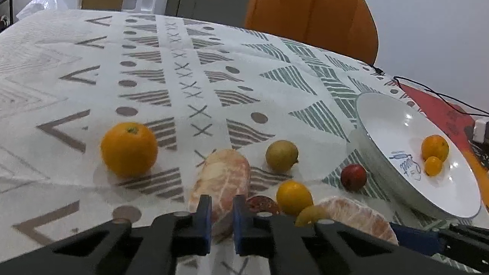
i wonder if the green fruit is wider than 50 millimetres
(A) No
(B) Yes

A

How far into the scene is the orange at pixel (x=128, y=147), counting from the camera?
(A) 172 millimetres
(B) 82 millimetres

A

